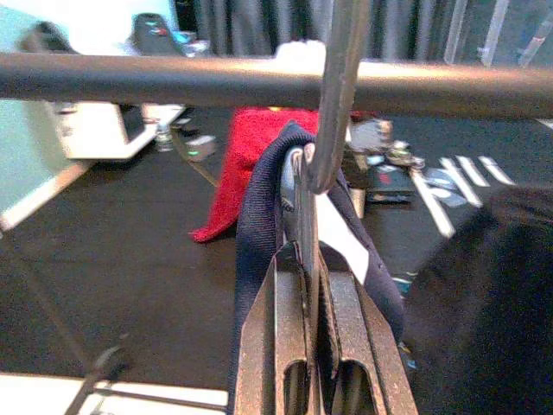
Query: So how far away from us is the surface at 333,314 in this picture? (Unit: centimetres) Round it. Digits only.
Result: 7
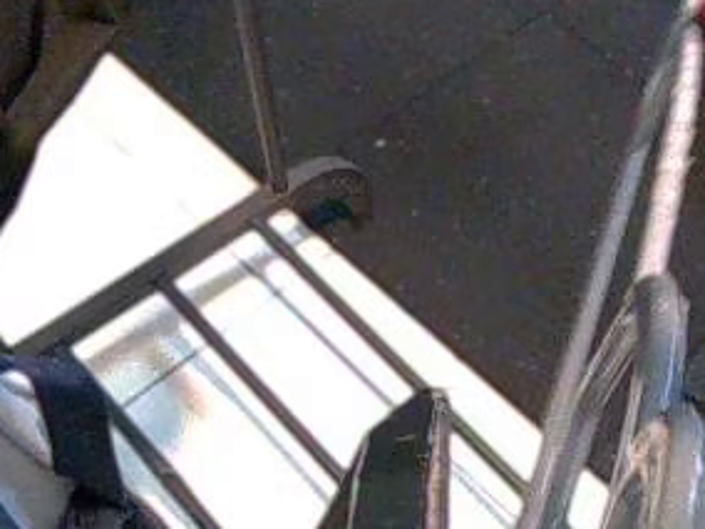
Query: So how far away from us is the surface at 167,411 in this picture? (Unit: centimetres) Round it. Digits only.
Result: 99
